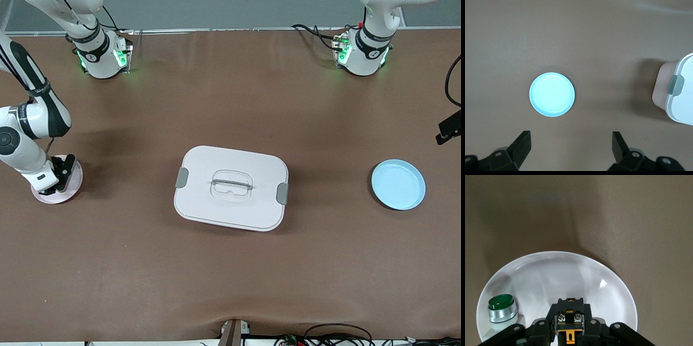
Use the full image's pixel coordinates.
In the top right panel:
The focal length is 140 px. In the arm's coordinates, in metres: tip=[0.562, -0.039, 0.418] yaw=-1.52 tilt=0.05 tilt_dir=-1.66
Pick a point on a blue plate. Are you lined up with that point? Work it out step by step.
Blue plate: at (552, 94)
Where the gripper would land: (572, 92)
Error right in the picture ≈ -0.087 m
Error up in the picture ≈ -0.006 m
Picture right, in the arm's axes = (cos(yaw), sin(yaw)) = (cos(-1.52), sin(-1.52)) = (0.051, -0.999)
Picture up, in the arm's axes = (-sin(yaw), cos(yaw)) = (0.999, 0.051)
Move = error right × picture right + error up × picture up = -0.087 × (0.051, -0.999) + (-0.006) × (0.999, 0.051) = (-0.010, 0.087) m
Target = tip + move = (0.562, -0.039) + (-0.010, 0.087) = (0.552, 0.048) m
Distance to move = √((-0.010)² + 0.087²) = 0.088 m
Lined up (within 0.02 m)? 0.088 ≥ 0.02, so no
